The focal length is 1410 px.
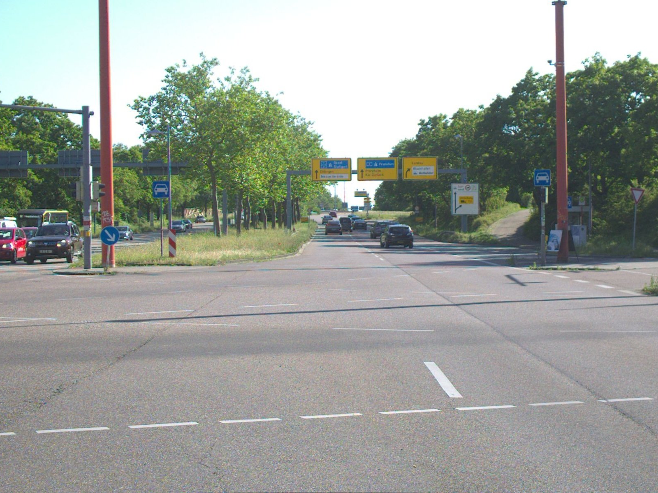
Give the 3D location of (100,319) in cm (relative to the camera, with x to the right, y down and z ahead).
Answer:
(-357, 114, 2200)

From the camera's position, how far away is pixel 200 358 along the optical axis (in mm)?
15974

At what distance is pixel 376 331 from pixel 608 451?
10196mm

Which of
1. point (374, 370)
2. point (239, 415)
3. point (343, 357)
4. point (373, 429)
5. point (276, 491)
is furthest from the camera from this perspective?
point (343, 357)

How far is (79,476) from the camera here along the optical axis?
28.8 ft

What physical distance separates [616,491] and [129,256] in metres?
41.8

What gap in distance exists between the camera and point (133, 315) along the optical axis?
23126mm

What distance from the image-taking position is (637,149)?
7543cm

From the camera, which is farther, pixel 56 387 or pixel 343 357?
pixel 343 357

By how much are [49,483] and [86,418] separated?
275 cm

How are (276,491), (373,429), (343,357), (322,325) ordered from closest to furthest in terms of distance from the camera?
1. (276,491)
2. (373,429)
3. (343,357)
4. (322,325)

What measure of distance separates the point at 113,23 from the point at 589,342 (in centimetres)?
3249

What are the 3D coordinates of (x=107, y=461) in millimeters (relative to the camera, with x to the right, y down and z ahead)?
(-1462, 1415, 9307)

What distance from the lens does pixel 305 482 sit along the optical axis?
338 inches

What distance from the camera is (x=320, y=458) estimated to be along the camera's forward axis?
9.51 m

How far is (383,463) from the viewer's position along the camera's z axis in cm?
938

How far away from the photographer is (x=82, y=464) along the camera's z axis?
919 cm

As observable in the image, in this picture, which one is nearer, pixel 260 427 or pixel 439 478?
pixel 439 478

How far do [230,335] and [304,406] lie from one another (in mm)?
7151

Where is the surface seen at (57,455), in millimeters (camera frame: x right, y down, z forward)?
(-1863, 1427, 9645)

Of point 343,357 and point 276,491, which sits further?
point 343,357

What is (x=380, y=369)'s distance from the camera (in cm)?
1497

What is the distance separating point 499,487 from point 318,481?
111 centimetres
